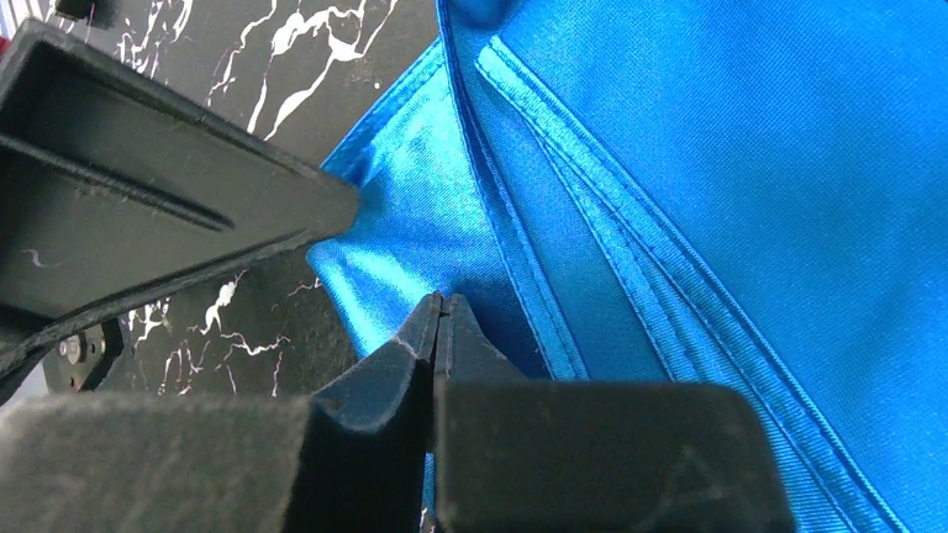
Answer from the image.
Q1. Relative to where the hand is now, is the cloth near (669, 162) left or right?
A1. I'd say right.

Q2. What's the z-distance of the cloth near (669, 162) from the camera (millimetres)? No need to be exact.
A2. About 119 mm.

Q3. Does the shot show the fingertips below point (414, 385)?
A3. No.

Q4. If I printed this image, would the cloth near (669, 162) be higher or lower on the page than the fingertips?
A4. The cloth near (669, 162) is higher in the image.

